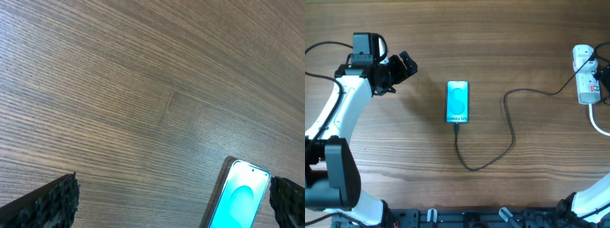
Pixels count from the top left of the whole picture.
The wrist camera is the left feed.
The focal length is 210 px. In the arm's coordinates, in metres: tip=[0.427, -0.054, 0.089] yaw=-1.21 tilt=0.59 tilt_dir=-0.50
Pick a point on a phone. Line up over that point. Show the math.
Phone: at (241, 201)
Where the gripper would land: (125, 142)
Offset right in the picture ≈ 0.139 m
Offset up in the picture ≈ -0.085 m
Picture right, in the arm's axes = (cos(yaw), sin(yaw)) = (cos(-1.21), sin(-1.21)) = (0.353, -0.936)
Picture up, in the arm's axes = (-sin(yaw), cos(yaw)) = (0.936, 0.353)
Move = offset right × picture right + offset up × picture up = 0.139 × (0.353, -0.936) + (-0.085) × (0.936, 0.353) = (-0.030, -0.160) m
Goal = tip + move = (0.427, -0.054) + (-0.030, -0.160) = (0.397, -0.214) m
Distance to move = √((-0.030)² + (-0.160)²) = 0.163 m
Lined up before the move (within 0.02 m)? 0.163 ≥ 0.02, so no
